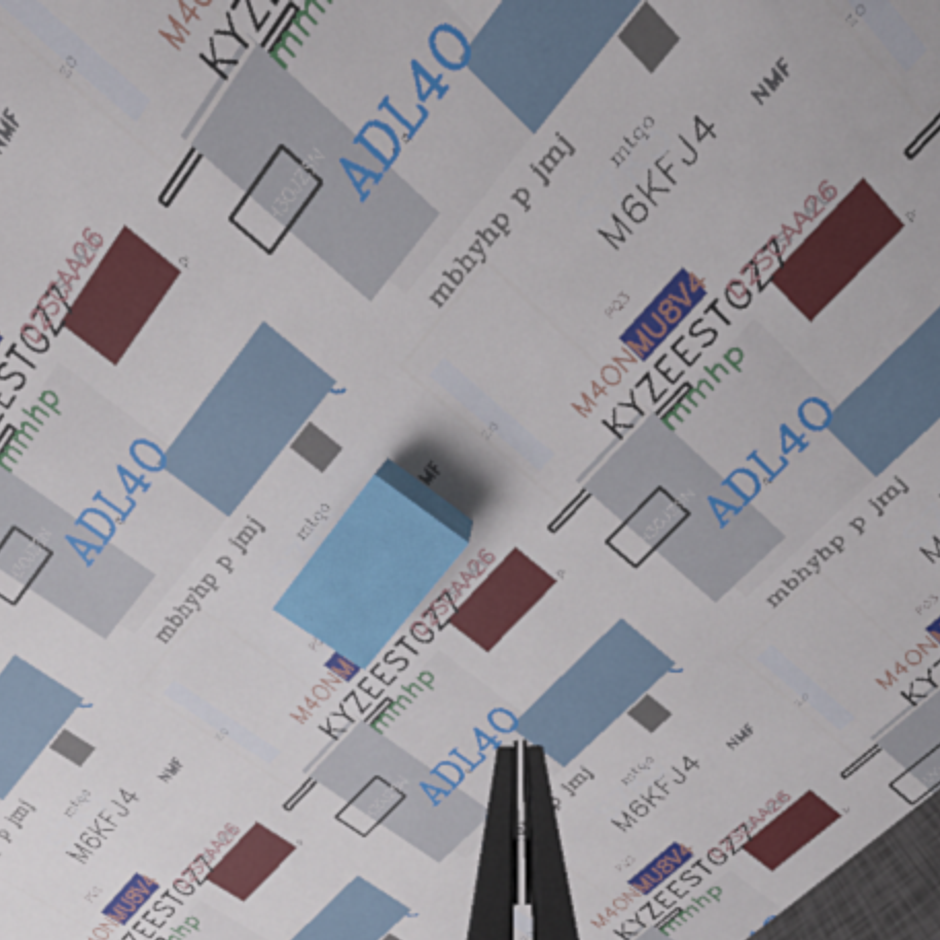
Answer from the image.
Q1. Give me the depth of the block.
A1. The block appears at a camera distance of 192mm.

Q2. Along the approach axis, how far is the point at 406,44 ahead of the jaws?
A2. Moving straight along its axis, the tool tip reaches the level of the point at 406,44 after 124mm.

Q3. Would you say the end effector should go up or down, in its camera view, to point directly at the point at 406,44?
A3. In image space, the end effector points at the point at 406,44 after moving up.

Q4. If the jaws kept going straight ahead, would they pass within 30mm of the block?
A4. nope

Q5. Which is the shorter reach from the fingertips, the point at 408,13 or the point at 502,416?
A5. For the point at 408,13 versus the point at 502,416, the item nearer the tool tip is the point at 502,416.

Q6. Relative to the hand, does the point at 406,44 fall on the left or right?
A6. Relative to the gripper, the point at 406,44 is on the left.

